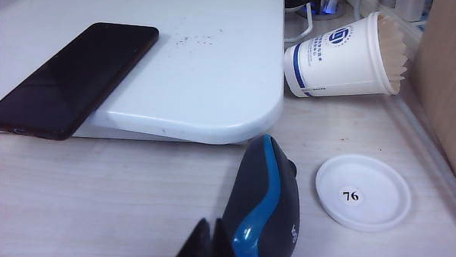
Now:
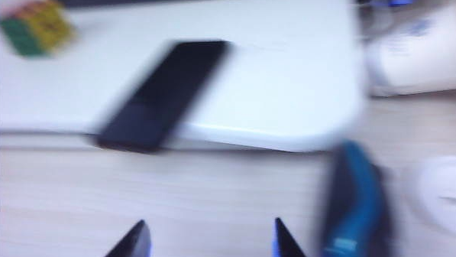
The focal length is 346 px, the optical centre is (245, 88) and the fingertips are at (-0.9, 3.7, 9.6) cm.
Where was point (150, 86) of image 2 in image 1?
[58, 67]
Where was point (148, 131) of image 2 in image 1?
[53, 116]
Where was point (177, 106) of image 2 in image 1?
[90, 90]
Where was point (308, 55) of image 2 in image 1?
[235, 52]
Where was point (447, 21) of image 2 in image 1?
[359, 32]
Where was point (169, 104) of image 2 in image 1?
[81, 88]
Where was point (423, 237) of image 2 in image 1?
[321, 228]
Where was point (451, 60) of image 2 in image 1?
[359, 68]
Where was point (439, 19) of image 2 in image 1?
[353, 29]
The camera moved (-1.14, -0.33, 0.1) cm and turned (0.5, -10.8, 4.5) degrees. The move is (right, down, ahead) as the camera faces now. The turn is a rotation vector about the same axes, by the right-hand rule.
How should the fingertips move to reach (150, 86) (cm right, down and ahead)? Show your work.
Same point in image 1: (58, 67)
Lens distortion: small, but there's too little parallax to triangulate reliably
Depth by eye ~ 33.2 cm
Right of the camera = (x - centre x) * depth / focal length = (150 - 245) * 33.2 / 346 = -9.1 cm
Down from the camera = (y - centre y) * depth / focal length = (86 - 88) * 33.2 / 346 = -0.2 cm
From the fingertips = (right, down, depth) - fingertips = (-9.1, -0.2, 33.2) - (-0.9, 3.7, 9.6) = (-8.2, -3.9, 23.6) cm
Between the fingers? no
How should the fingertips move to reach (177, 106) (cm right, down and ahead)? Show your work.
Same point in image 1: (90, 90)
Lens distortion: small
Without the rotation = (90, 90) rotated by (-0.5, 10.8, -4.5) degrees = (164, 102)
Disparity in x = 164 - 177 = -13 px
Pixels from centre = 164 - 245 = -81 px
Depth = (focal length * move right - pixels from centre * move ahead) / disparity = (346 * (-1.14) - (-81) * 0.1) / (-13) = (-394.44 - (-8.1)) / (-13) = -386.34 / (-13) = 29.7 cm
Right of the camera = (x - centre x) * depth / focal length = (177 - 245) * 29.7 / 346 = -5.8 cm
Down from the camera = (y - centre y) * depth / focal length = (106 - 88) * 29.7 / 346 = 1.5 cm
From the fingertips = (right, down, depth) - fingertips = (-5.8, 1.5, 29.7) - (-0.9, 3.7, 9.6) = (-4.9, -2.2, 20.1) cm
Between the fingers? no
